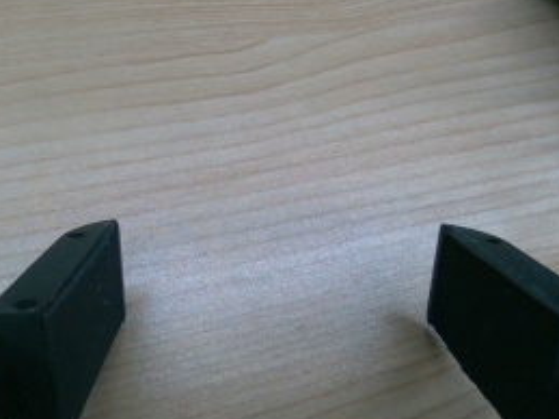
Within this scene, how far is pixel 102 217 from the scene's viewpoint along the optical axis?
4.65 inches

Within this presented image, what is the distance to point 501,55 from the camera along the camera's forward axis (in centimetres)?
16.8

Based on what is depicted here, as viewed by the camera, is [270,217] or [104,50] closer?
[270,217]

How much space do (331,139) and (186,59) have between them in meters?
0.05

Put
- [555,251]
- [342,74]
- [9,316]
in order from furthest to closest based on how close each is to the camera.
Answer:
[342,74]
[555,251]
[9,316]

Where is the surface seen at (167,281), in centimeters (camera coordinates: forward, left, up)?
(11.1, 2.7, -1.8)

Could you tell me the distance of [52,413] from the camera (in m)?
0.06

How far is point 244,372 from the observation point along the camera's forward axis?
103 millimetres

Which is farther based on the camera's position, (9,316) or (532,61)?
(532,61)

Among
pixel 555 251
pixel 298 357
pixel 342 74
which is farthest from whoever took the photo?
pixel 342 74

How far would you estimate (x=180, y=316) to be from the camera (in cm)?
10.8

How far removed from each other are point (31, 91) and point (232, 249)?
0.08m

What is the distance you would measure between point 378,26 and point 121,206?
0.358ft

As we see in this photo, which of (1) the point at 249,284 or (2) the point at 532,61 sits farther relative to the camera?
(2) the point at 532,61

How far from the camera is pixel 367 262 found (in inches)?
4.77

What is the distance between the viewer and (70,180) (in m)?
0.12

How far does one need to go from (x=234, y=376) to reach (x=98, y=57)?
0.11 meters

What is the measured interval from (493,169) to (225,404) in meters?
0.10

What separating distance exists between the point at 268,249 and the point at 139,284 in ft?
0.11

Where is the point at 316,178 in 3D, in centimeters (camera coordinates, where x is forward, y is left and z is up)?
(13.3, -1.0, 0.9)

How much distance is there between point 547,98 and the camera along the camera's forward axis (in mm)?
159

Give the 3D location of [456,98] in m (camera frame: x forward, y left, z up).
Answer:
(0.155, -0.055, 0.035)

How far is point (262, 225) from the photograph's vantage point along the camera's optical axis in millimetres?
123
